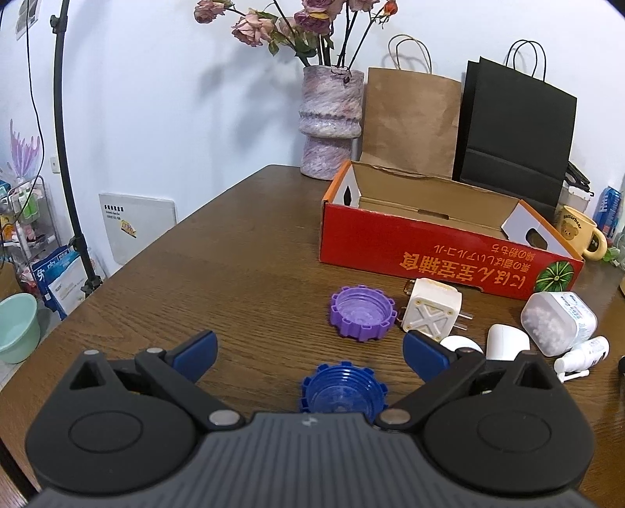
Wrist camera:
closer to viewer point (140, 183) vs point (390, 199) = point (390, 199)
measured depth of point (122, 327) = 8 inches
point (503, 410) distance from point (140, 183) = 42 inches
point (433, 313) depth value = 8 inches
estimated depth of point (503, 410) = 2 inches
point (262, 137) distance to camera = 27 inches
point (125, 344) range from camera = 8 inches
